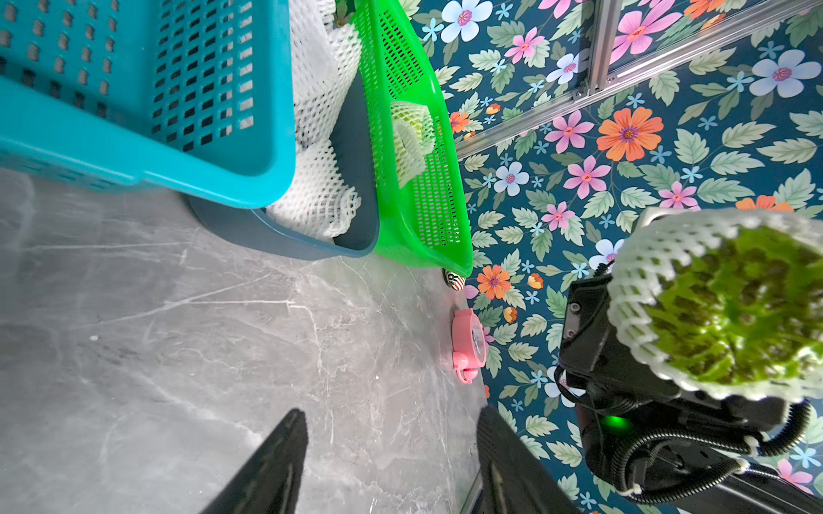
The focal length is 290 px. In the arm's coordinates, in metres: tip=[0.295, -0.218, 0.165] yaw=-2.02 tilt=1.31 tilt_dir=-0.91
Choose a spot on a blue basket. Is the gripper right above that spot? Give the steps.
Blue basket: at (147, 90)
Where the gripper would land: (164, 438)
Gap right in the image ≈ -0.091 m
Gap up in the image ≈ 0.177 m
Image right, in the arm's axes = (cos(yaw), sin(yaw)) = (cos(-2.02), sin(-2.02)) = (-0.434, -0.901)
Image up, in the arm's axes = (-sin(yaw), cos(yaw)) = (0.901, -0.434)
Move = gap right * image right + gap up * image up = -0.091 * (-0.434, -0.901) + 0.177 * (0.901, -0.434) = (0.199, 0.005) m
Goal = tip + move = (0.295, -0.218) + (0.199, 0.005) = (0.494, -0.213) m
Distance to move = sqrt(0.199^2 + 0.005^2) = 0.199 m
Lined up (within 0.02 m)? 0.199 >= 0.02, so no
